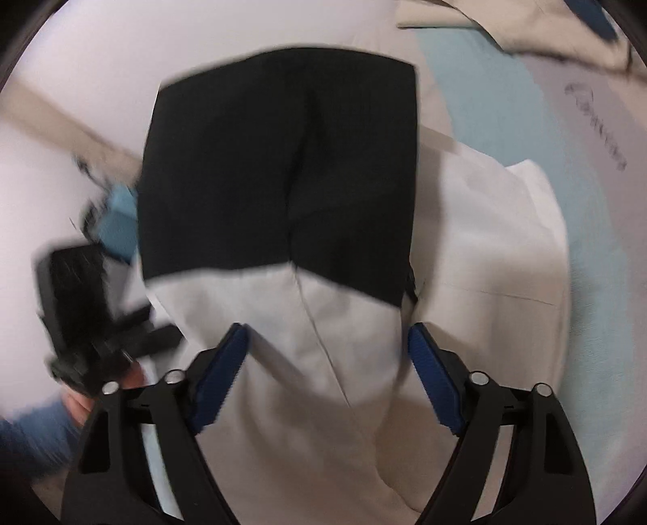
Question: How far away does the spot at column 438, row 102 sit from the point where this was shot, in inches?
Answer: 9.6 in

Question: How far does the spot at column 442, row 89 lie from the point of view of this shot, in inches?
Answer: 9.6 in

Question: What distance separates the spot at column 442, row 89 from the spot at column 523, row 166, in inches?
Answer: 6.5 in

